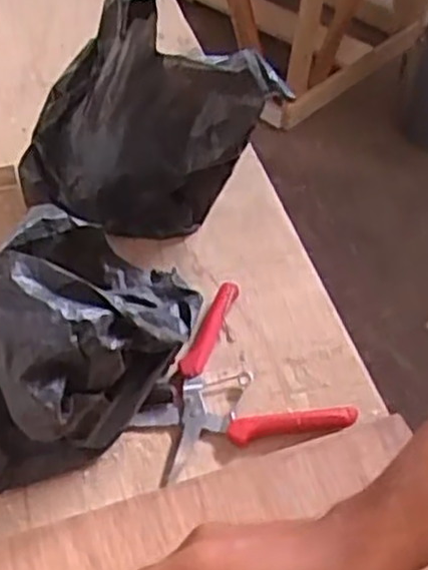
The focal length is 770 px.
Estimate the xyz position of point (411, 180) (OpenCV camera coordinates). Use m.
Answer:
(0.451, -0.240, 1.794)

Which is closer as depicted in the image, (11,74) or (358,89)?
(11,74)

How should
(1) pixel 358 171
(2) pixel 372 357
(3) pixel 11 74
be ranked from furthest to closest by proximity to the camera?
(1) pixel 358 171, (2) pixel 372 357, (3) pixel 11 74

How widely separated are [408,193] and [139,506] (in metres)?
1.376

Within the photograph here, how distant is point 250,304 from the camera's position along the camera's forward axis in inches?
26.43

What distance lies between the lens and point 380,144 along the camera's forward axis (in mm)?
1851

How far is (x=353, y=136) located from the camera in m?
1.841

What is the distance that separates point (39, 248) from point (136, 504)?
0.205 meters

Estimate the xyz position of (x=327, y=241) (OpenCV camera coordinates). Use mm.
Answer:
(241, -93, 1670)

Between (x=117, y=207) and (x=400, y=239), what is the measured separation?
1.130m

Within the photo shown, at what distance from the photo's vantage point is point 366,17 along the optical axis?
187.1 centimetres

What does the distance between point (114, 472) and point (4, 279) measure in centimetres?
17.9

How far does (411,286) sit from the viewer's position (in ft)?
5.270

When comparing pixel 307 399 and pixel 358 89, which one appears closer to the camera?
pixel 307 399

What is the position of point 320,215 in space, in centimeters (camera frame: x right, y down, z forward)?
(23.1, -15.2, 170.1)

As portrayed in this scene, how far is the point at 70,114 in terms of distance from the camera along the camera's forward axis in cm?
67.4

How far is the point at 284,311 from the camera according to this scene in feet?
2.194

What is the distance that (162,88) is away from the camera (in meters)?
0.630

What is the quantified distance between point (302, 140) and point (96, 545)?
1.401 metres

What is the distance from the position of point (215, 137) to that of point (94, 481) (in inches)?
11.54

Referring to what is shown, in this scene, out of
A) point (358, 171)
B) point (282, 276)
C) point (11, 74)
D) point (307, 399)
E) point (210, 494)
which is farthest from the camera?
point (358, 171)

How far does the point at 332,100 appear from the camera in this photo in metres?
1.903

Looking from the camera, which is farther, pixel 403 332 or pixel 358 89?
pixel 358 89
